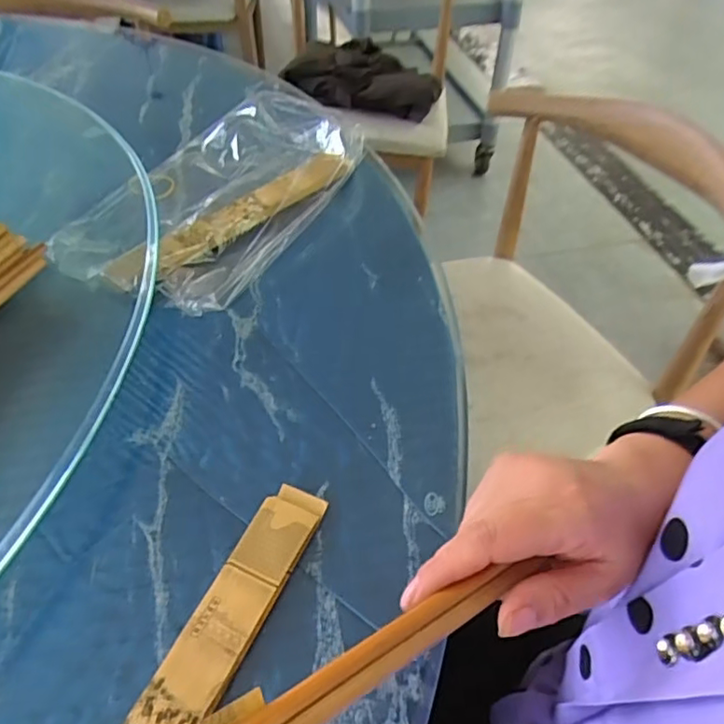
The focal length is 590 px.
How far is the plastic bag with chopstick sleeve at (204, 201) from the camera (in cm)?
53.5
